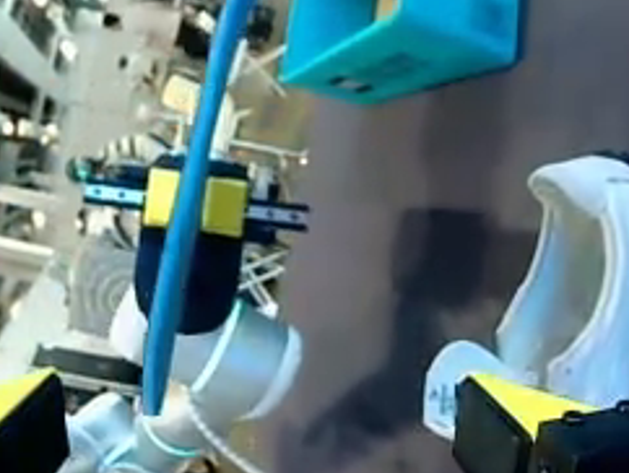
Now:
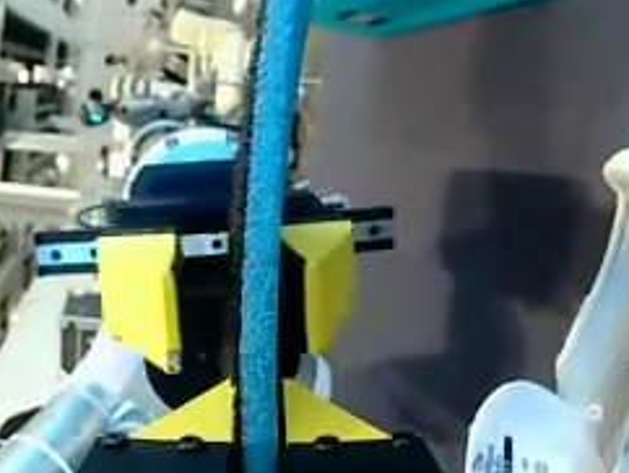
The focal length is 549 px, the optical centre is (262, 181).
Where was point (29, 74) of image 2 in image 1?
[14, 126]
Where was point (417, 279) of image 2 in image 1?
[387, 306]
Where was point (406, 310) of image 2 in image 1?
[376, 342]
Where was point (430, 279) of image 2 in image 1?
[398, 312]
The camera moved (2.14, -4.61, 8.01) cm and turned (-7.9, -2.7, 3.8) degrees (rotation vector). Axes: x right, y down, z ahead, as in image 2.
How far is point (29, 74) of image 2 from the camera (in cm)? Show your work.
In image 1: (14, 126)
Lens distortion: too large to triangulate
Depth ~ 716.6 cm
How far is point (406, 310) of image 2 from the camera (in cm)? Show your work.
In image 1: (376, 342)
Lens distortion: too large to triangulate
Depth ~ 59.2 cm
